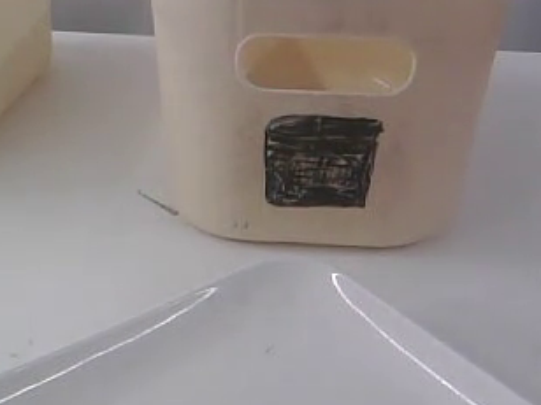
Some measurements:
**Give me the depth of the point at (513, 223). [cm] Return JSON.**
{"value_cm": 49.4}

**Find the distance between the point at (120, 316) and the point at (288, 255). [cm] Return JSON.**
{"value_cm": 9.9}

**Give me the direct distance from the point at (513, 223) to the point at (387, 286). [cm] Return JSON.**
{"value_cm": 9.9}

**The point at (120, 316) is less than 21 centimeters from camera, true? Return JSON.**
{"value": false}

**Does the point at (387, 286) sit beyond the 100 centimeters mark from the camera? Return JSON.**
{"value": false}

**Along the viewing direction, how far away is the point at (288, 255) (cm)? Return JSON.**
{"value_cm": 46.0}

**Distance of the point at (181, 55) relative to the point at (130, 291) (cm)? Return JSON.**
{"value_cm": 12.0}

